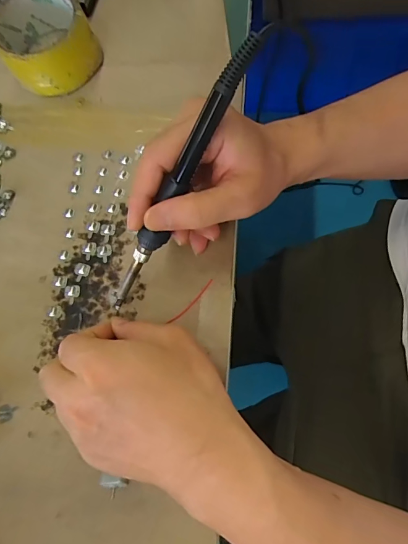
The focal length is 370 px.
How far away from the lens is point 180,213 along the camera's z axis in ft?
0.759

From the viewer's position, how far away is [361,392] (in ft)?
1.279

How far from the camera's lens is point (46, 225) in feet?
1.077

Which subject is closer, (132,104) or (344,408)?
(132,104)

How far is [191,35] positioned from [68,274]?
261 millimetres

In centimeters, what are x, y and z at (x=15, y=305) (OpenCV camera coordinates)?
(-15.5, 2.8, 31.2)

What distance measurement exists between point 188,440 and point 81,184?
9.34 inches

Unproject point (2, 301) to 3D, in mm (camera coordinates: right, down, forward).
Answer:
(-166, 24, 314)

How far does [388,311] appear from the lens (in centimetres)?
38.6

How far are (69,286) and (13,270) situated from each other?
52 mm

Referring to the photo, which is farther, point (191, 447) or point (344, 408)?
point (344, 408)

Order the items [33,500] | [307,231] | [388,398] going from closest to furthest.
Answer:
[33,500], [388,398], [307,231]

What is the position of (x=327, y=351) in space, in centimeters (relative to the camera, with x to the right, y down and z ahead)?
(14.7, 9.4, 43.2)

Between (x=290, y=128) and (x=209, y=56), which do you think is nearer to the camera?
(x=290, y=128)

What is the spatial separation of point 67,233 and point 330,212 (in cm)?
38.4

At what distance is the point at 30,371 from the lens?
0.294 metres

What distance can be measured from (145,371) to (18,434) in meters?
0.142

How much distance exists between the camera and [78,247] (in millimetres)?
319

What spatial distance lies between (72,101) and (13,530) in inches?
14.03

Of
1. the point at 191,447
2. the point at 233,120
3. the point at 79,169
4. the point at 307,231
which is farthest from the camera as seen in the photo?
the point at 307,231

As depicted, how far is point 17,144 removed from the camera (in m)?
0.355

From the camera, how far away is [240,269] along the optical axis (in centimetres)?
59.8

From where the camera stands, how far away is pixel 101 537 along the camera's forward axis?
0.849 ft
